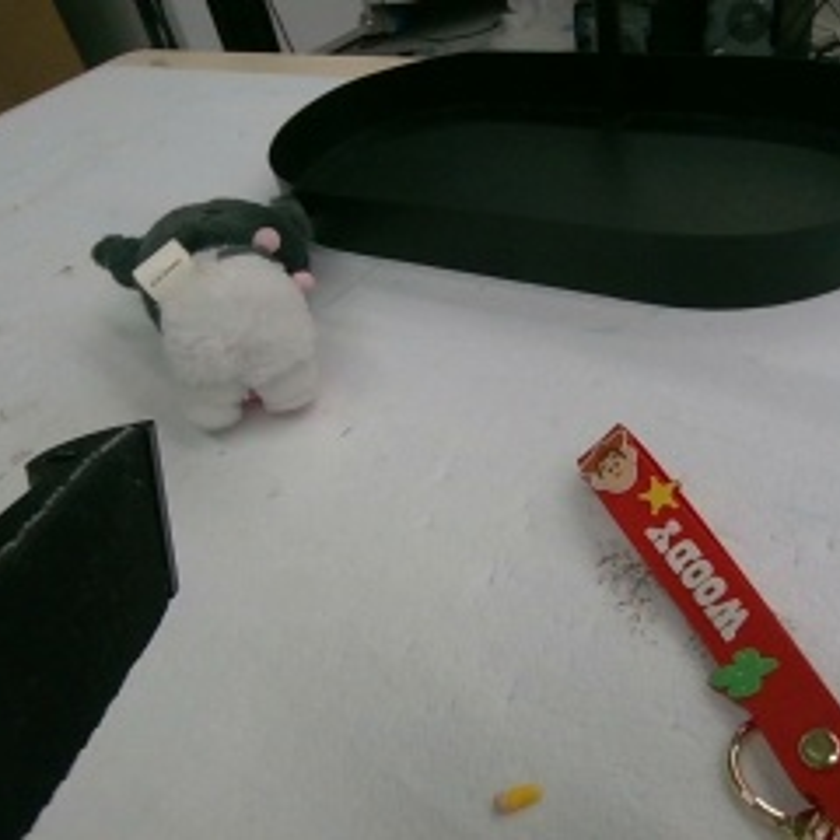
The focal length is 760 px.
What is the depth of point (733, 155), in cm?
34.3
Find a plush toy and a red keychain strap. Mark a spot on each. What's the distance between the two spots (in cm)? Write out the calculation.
Plush toy: pixel (229, 306), depth ≈ 23.8 cm
Red keychain strap: pixel (764, 673), depth ≈ 16.3 cm
Difference across the image ≈ 16.3 cm
Depth difference = 23.8 − 16.3 = 7.5 cm
Distance = √(difference across the image² + depth difference²) = √(16.3² + 7.5²) = 17.9 cm
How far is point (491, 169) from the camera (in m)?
0.377
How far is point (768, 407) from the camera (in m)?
0.232
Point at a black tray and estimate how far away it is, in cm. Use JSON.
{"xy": [663, 180], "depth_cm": 33.8}
